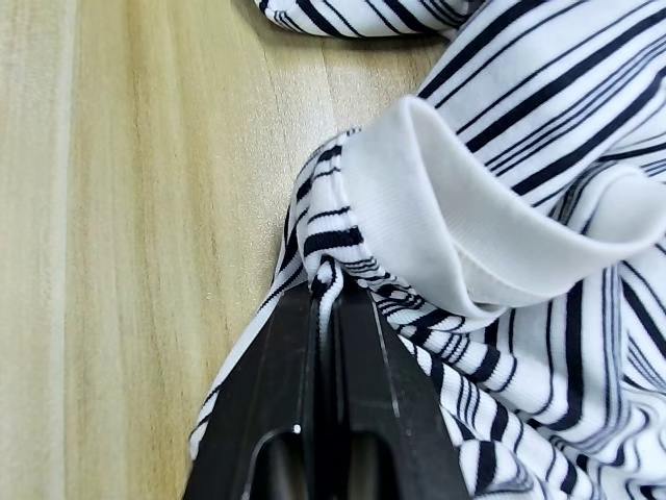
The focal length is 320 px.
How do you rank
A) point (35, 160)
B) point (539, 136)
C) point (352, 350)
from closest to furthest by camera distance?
1. point (352, 350)
2. point (539, 136)
3. point (35, 160)

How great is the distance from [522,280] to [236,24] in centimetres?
15.4

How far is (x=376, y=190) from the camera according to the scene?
7.3 centimetres

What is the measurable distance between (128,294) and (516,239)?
0.122 m

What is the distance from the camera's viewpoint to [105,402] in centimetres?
10.3

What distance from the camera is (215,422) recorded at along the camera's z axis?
5.7cm

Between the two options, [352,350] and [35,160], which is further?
[35,160]

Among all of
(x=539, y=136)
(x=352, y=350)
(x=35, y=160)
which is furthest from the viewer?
(x=35, y=160)

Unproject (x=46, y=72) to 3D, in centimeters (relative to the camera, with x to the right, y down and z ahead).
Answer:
(-11.4, -7.9, 12.4)

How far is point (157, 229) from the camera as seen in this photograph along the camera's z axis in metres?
0.116

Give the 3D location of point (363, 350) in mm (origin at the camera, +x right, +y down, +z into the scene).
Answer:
(6, 17, 64)

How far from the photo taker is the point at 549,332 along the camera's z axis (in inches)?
3.73

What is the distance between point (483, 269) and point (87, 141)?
0.480 feet

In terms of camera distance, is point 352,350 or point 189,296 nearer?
point 352,350

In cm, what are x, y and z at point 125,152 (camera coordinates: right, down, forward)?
(-7.9, -4.4, 12.1)

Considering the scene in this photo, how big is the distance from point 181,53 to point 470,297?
0.488 feet

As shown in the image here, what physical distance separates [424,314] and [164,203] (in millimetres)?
101

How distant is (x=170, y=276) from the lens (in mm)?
113

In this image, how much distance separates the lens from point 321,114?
0.442 ft

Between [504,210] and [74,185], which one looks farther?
[74,185]

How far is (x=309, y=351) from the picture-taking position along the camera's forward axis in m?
0.063

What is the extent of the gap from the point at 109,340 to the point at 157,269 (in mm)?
28

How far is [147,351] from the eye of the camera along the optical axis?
0.353 feet
